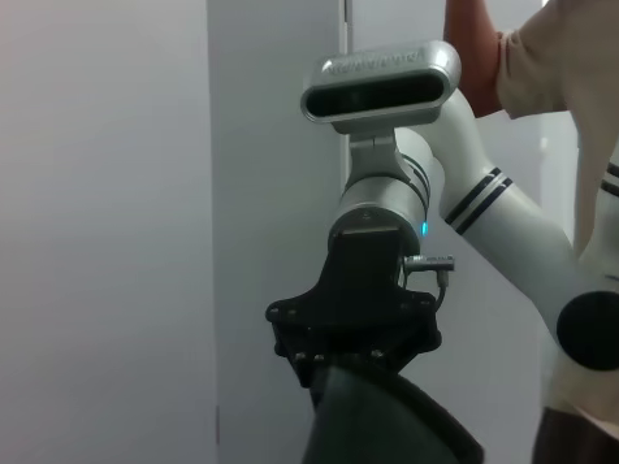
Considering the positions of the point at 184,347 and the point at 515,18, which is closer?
the point at 184,347

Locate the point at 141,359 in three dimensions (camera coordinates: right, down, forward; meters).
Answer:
(-0.178, 0.135, 0.834)

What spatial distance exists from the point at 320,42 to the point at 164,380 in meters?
0.699

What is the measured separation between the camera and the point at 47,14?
77.0 centimetres

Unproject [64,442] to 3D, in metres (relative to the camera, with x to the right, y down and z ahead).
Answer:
(-0.252, 0.217, 0.811)

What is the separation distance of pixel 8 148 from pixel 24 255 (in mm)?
106

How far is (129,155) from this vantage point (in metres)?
0.811

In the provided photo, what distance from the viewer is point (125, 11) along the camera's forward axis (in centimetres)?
79.4

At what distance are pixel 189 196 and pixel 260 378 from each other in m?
0.671

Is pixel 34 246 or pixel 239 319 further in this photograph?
pixel 239 319

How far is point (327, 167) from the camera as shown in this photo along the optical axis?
1333mm

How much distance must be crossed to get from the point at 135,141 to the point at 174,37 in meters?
0.114

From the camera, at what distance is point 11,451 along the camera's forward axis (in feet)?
2.605

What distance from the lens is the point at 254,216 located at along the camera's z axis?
4.506ft

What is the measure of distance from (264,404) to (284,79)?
0.583 m

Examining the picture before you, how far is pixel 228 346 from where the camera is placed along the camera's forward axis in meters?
1.419

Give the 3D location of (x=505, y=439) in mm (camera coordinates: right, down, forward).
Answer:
(369, 394, 1507)

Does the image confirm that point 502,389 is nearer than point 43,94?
No

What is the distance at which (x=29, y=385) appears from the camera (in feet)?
2.611

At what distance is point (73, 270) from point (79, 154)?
11.9 centimetres

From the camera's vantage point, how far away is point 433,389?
1438mm
